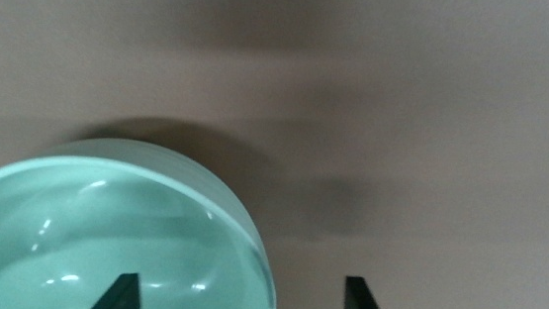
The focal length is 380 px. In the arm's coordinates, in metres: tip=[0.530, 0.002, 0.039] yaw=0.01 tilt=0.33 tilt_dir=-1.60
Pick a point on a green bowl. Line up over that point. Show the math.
Green bowl: at (51, 225)
Where the gripper would land: (247, 259)
Gap right in the picture ≈ -0.094 m
Gap up in the picture ≈ 0.014 m
Picture right, in the arm's axes = (cos(yaw), sin(yaw)) = (cos(0.01), sin(0.01)) = (1.000, 0.010)
Picture up, in the arm's axes = (-sin(yaw), cos(yaw)) = (-0.010, 1.000)
Move = gap right × picture right + gap up × picture up = -0.094 × (1.000, 0.010) + 0.014 × (-0.010, 1.000) = (-0.094, 0.013) m
Target = tip + move = (0.530, 0.002) + (-0.094, 0.013) = (0.436, 0.015) m
Length of the move = √((-0.094)² + 0.013²) = 0.095 m
Already lined up (within 0.02 m)? 0.095 ≥ 0.02, so no
